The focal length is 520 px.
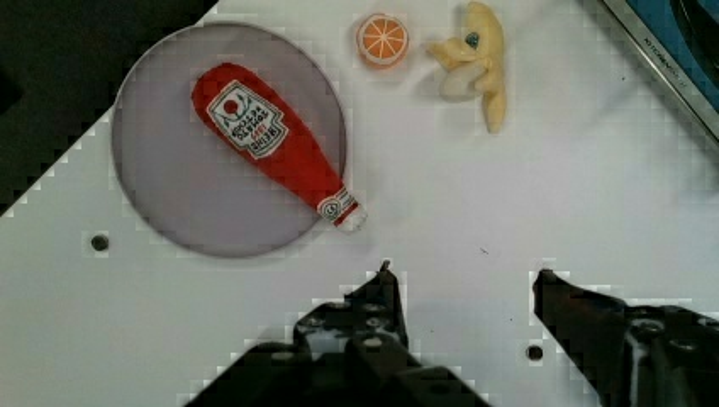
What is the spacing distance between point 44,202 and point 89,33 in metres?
0.627

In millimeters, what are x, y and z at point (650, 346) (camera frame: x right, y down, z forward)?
(63, 33, 117)

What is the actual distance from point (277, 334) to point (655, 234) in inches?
16.63

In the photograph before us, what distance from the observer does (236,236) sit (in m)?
0.552

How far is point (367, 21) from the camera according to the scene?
1.796 feet

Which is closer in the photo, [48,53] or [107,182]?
[107,182]

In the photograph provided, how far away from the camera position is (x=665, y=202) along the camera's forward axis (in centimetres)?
57.2

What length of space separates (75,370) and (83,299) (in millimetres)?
76

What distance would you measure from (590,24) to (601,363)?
52.5 centimetres

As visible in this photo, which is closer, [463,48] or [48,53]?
[463,48]

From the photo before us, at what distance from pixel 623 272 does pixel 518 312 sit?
12.2 centimetres

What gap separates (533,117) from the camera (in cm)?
56.9

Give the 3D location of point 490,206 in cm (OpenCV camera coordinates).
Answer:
(13.3, 0.9, 56.5)

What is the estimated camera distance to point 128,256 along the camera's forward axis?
1.801 ft

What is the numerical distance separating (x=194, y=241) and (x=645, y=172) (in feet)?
1.608

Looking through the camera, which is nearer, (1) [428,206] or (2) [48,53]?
(1) [428,206]

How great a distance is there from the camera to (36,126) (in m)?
1.037

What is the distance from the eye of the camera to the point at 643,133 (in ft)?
1.879

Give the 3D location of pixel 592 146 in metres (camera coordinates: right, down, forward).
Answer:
(0.245, -0.056, 0.571)

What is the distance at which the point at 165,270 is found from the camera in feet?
1.811

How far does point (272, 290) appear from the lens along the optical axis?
0.558 metres
